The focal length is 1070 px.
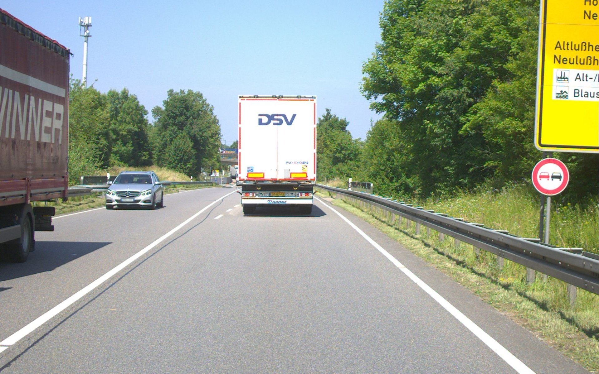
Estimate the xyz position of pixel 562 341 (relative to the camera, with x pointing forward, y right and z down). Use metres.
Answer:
(9.69, 2.40, 1.43)

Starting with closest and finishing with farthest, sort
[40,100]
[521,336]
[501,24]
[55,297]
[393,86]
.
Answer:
[521,336] → [55,297] → [40,100] → [501,24] → [393,86]

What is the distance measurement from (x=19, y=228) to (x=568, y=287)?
9.51 meters

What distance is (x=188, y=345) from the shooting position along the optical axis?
917cm

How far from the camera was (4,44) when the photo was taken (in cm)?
1425

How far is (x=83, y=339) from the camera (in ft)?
31.1

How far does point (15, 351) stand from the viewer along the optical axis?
8.83 m

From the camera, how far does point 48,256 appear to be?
18.1 m

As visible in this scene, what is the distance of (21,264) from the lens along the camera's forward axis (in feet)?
54.6

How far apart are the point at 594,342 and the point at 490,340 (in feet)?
3.05

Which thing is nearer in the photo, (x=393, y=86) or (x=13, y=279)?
(x=13, y=279)

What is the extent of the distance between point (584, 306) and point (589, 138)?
5994mm

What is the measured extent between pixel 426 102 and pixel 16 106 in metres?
34.5

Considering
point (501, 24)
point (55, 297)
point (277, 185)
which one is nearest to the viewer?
point (55, 297)

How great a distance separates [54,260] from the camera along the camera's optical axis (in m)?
17.5

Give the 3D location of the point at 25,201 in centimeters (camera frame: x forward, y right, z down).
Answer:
(1559, -397, 27)

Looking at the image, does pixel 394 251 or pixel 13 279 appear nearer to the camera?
pixel 13 279

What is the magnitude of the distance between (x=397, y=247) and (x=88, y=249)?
239 inches

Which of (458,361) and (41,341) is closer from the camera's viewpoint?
(458,361)

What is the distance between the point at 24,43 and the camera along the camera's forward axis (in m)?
15.3

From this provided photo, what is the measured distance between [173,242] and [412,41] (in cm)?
3079

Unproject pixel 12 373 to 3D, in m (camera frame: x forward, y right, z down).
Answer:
(7.82, -2.09, 1.38)

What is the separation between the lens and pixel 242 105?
33.9 metres
